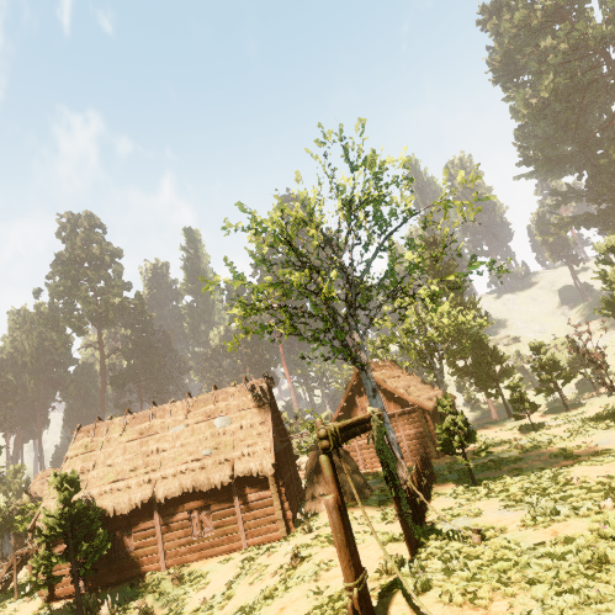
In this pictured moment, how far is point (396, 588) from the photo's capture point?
8.90 meters

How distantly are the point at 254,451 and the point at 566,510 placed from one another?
13275 mm

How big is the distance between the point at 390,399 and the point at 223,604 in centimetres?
2073

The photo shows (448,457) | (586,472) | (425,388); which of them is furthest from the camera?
(425,388)

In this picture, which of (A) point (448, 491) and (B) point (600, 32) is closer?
(A) point (448, 491)

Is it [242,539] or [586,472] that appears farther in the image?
[242,539]

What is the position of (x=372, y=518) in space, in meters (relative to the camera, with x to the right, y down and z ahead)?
(2.40, 7.99, 15.50)

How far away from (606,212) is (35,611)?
79127 mm

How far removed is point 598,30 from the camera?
51763 millimetres

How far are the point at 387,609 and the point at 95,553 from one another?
1448 cm

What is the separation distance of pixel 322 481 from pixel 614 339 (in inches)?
2534

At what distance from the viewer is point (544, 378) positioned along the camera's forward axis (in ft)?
114

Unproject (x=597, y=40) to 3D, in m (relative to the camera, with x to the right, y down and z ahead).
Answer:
(37.55, -34.97, 52.60)

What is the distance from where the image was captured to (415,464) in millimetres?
16556

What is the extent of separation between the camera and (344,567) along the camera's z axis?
7.51 metres

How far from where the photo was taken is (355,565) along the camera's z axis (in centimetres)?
770

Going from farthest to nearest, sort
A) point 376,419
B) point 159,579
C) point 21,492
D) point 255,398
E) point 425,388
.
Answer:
point 21,492 > point 425,388 > point 255,398 > point 159,579 > point 376,419

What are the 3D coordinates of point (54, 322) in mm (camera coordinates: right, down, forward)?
(-46212, 2706, 69167)

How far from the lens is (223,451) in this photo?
67.1 feet

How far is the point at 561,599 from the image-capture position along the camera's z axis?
22.5 feet

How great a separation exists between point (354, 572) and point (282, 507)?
1274 centimetres

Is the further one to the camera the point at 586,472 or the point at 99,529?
the point at 99,529

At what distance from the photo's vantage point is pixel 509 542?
9670 millimetres
